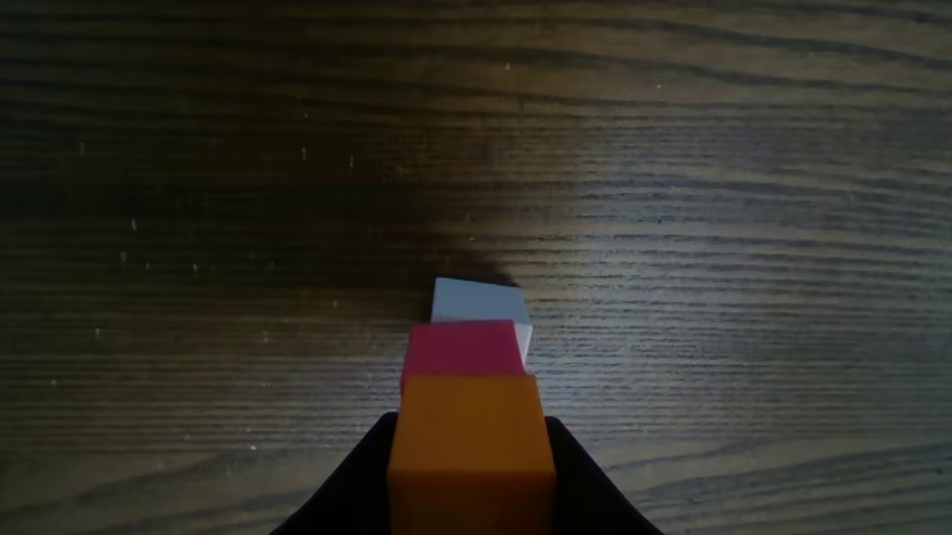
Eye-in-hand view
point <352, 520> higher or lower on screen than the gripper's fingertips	lower
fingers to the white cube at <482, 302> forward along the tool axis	4.7 cm
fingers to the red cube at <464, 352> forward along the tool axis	1.9 cm
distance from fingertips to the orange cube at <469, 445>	1.9 cm
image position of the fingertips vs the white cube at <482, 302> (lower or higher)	lower
